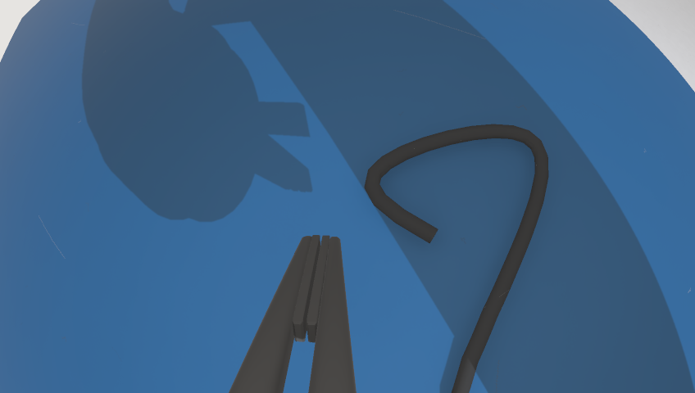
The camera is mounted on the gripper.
For this image, determine the depth of pixel (x=564, y=241). Report lengths in millimeters. Answer: 109 millimeters
From where the camera sits, does pixel (x=13, y=99) lie nearer than pixel (x=29, y=223)? (yes/no) Answer: no
Would you say pixel (x=306, y=223) is behind pixel (x=682, y=73), depth-wise, from the camera's view? (yes/no) Answer: no
Calculate the distance from pixel (x=564, y=241) to pixel (x=682, y=73). Report lengths in millimeters. Answer: 2131 millimeters
Tell me how far into the scene pixel (x=447, y=132) sits, measured from the camera. Report lengths in millimeters. Answer: 125 millimeters
